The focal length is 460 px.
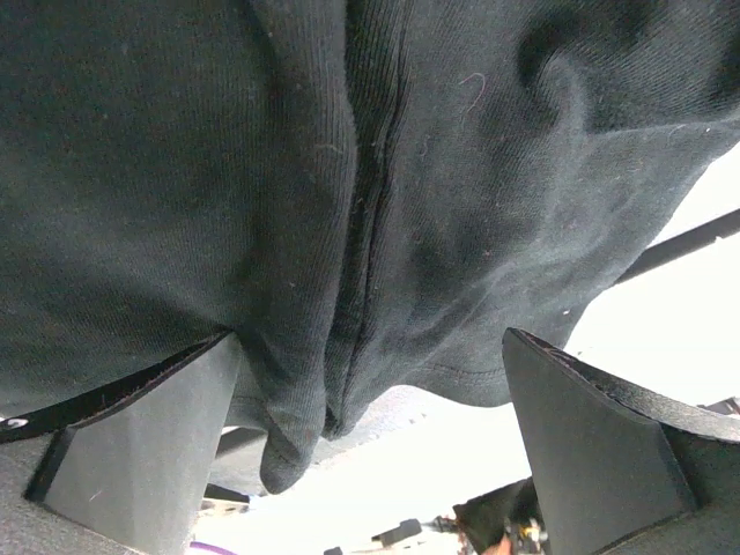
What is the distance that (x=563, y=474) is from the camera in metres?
0.102

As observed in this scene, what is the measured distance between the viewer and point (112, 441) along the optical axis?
79mm

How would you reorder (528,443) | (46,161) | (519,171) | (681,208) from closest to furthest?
(46,161)
(519,171)
(528,443)
(681,208)

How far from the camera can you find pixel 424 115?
0.088 metres

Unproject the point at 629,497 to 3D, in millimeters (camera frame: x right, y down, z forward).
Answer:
(44, 36, 76)

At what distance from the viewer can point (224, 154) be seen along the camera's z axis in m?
0.086

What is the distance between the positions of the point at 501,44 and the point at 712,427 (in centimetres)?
7.4

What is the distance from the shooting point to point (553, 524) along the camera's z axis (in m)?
0.109

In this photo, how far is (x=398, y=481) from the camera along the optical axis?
41.2 cm

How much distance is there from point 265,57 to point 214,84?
0.033 feet

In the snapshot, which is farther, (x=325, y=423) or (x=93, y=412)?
(x=325, y=423)

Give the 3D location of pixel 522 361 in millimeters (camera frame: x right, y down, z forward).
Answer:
(43, 22, 131)

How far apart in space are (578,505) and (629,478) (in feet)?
0.079

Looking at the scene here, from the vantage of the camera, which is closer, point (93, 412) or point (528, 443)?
point (93, 412)

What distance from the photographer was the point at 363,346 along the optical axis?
12.8 cm

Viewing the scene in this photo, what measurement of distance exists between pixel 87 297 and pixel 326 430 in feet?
0.321

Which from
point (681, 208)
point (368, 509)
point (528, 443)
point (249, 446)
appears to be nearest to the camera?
point (528, 443)

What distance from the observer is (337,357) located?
0.130 metres

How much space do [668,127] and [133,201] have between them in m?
0.121

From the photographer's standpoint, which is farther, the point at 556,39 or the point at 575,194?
the point at 575,194

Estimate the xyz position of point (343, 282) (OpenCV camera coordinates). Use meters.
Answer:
(-0.007, -0.001, 0.113)

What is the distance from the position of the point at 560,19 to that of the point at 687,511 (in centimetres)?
8.4

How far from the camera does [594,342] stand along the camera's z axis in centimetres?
25.9
